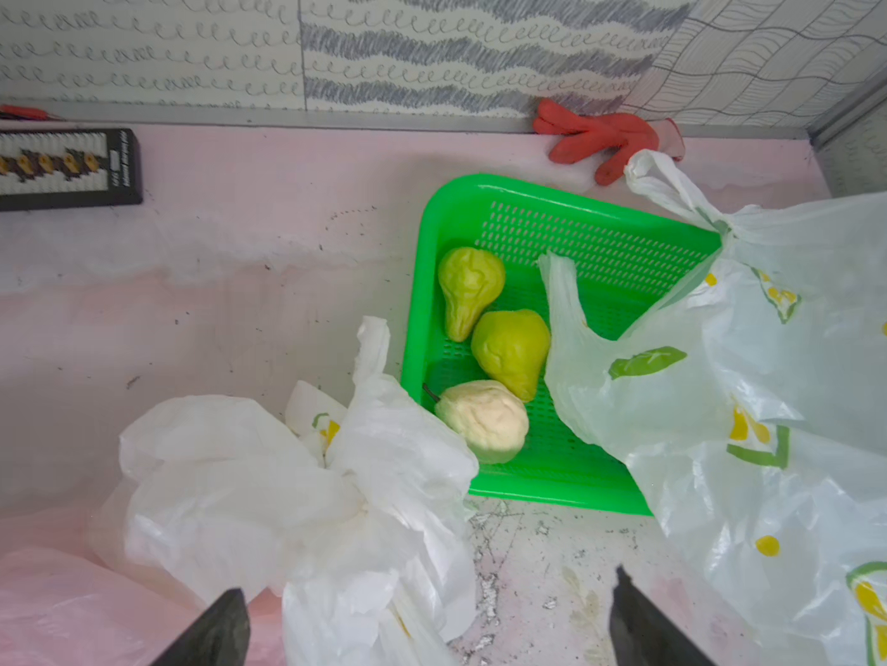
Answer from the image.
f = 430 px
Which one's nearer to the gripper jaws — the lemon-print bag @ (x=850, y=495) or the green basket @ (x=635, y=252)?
The lemon-print bag
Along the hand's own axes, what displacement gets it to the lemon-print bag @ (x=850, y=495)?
Right: 22.3 cm / down: 6.9 cm / forward: 11.0 cm
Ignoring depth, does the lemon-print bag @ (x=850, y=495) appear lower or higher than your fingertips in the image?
Higher
